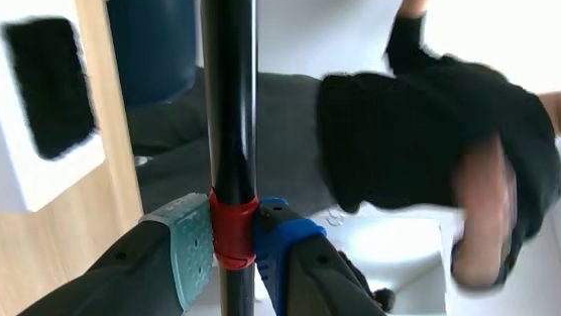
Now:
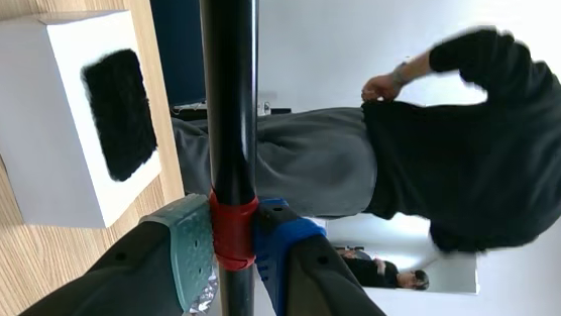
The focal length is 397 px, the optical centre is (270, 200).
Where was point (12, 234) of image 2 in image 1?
out of view
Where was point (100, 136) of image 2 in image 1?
[26, 106]
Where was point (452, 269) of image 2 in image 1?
[422, 292]
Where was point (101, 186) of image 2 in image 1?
[24, 163]
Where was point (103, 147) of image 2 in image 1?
[29, 119]
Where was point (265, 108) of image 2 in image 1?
hidden
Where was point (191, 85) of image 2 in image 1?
[148, 87]
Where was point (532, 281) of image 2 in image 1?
[499, 301]
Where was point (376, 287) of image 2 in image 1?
hidden
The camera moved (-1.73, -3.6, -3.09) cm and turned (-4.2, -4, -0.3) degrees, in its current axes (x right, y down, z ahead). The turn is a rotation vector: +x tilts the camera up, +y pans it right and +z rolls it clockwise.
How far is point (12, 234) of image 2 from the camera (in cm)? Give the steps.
Same point in image 1: out of view, so can't triangulate
Estimated depth ≈ 32.0 cm
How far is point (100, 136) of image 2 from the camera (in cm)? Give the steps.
Same point in image 1: (26, 106)
Lens distortion: small
With the camera's turn undone = (26, 106) rotated by (4.2, 4, 0.3) degrees = (59, 78)
Shift in y = 78 − 136 = -58 px
Pixels from centre = 78 − 200 = -122 px
Depth = (focal length × move down − pixels from centre × move ahead) / shift = (397 × (-3.6) − (-122) × (-3.09)) / (-58) = (-1429.2 − 376.98) / (-58) = -1806.18 / (-58) = 31.1 cm
